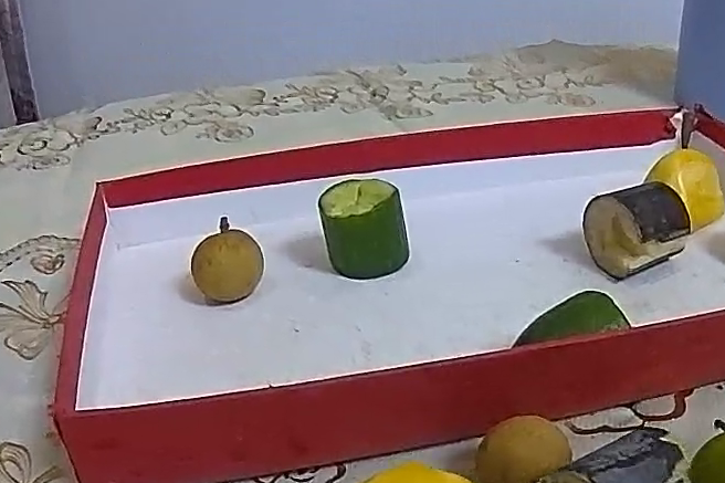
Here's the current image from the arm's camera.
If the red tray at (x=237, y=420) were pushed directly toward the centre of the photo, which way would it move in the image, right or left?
right
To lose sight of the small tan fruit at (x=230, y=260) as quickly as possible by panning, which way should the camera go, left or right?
right
